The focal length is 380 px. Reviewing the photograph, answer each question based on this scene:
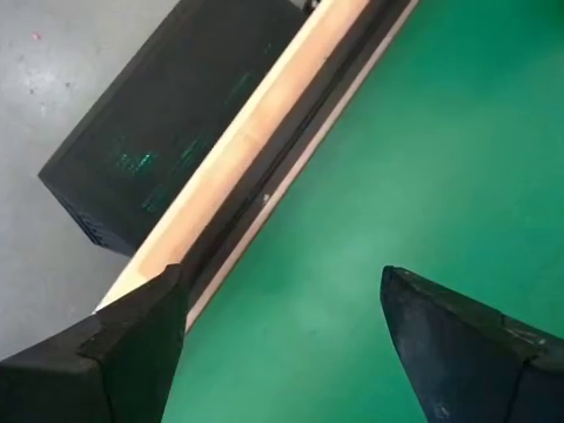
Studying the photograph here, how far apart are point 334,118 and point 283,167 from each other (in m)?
0.045

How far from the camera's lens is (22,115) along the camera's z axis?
94.2cm

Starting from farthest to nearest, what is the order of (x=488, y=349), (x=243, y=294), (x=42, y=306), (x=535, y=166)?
1. (x=42, y=306)
2. (x=535, y=166)
3. (x=243, y=294)
4. (x=488, y=349)

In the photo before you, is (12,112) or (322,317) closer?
(322,317)

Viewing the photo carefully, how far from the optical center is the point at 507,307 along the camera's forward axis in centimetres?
25.0

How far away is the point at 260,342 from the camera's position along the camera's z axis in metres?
0.224

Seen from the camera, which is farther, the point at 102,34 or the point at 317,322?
the point at 102,34

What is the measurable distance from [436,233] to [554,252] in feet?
0.263

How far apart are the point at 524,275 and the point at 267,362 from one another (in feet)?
0.565

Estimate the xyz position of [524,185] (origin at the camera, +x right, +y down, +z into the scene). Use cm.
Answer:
(15.5, -1.7, 25.5)

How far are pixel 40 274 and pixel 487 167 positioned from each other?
1020mm

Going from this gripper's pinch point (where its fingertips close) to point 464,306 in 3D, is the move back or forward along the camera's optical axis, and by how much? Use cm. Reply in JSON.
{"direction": "back", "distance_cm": 2.9}

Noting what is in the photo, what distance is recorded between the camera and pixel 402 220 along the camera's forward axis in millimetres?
241

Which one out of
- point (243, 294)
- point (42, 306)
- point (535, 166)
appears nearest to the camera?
point (243, 294)

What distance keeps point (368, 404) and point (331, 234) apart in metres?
0.106

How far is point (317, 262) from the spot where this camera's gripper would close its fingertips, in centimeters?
12.4

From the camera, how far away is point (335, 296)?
0.233 m

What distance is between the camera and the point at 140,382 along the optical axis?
0.070 m

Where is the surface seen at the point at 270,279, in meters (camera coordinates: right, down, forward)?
(-0.007, 0.040, 0.227)

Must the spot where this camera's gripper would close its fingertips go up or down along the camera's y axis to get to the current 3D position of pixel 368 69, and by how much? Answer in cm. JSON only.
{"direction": "up", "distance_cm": 10.8}

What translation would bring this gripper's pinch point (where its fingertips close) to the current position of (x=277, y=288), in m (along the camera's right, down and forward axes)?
(-0.004, 0.026, 0.118)

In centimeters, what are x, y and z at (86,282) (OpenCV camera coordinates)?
(-50.3, 18.3, 93.5)

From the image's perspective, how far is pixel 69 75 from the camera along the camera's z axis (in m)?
0.964

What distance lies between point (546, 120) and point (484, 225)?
8.1 centimetres

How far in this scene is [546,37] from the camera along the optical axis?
0.262 metres

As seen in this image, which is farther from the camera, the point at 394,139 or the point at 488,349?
the point at 394,139

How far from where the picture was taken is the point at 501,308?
0.816ft
